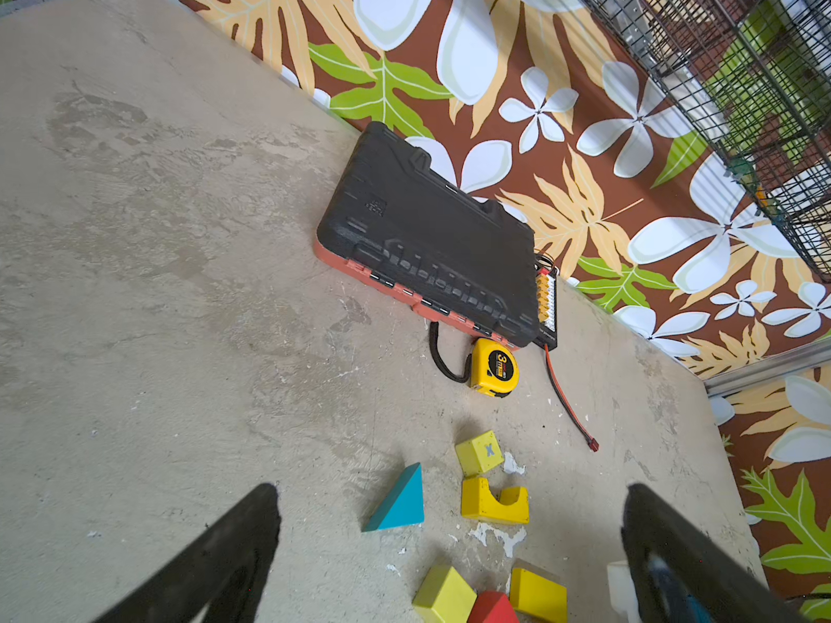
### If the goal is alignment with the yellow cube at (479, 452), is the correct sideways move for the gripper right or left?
right

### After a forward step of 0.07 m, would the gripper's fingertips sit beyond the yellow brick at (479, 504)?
nope

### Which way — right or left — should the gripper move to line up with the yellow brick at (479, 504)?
right

